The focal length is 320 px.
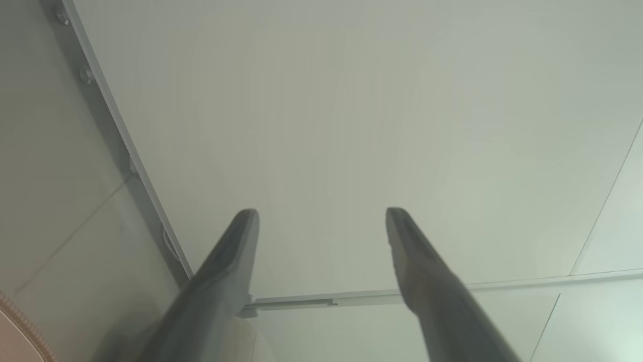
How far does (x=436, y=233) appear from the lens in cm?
80.2

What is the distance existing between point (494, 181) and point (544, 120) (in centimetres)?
16.1

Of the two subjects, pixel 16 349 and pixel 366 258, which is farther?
pixel 366 258

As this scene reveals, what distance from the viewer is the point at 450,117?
62.3cm

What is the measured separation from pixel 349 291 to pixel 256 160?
1.683 ft

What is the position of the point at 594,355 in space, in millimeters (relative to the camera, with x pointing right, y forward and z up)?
(908, 1016, -582)

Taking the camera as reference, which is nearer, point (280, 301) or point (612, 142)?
point (612, 142)

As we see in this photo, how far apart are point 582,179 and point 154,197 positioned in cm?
98.8

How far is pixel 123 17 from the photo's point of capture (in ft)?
1.777

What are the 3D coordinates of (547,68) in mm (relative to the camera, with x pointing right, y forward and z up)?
(409, 556, 203)

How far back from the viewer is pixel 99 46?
0.571 metres

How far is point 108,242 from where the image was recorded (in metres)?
0.694

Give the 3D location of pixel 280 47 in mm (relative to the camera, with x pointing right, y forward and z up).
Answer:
(-73, 561, 237)

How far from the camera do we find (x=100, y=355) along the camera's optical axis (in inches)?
25.35

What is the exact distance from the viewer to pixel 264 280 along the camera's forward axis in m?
0.949

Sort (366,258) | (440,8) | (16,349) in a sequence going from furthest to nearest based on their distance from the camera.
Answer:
(366,258) → (440,8) → (16,349)

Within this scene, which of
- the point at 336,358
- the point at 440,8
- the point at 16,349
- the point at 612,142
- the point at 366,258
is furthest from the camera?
the point at 336,358

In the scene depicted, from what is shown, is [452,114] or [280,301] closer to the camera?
[452,114]

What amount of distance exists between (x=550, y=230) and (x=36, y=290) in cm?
107.2

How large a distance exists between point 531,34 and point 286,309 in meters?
0.932

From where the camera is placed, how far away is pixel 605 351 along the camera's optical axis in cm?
100.4

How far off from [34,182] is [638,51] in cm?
106.6

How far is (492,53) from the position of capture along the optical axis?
548mm
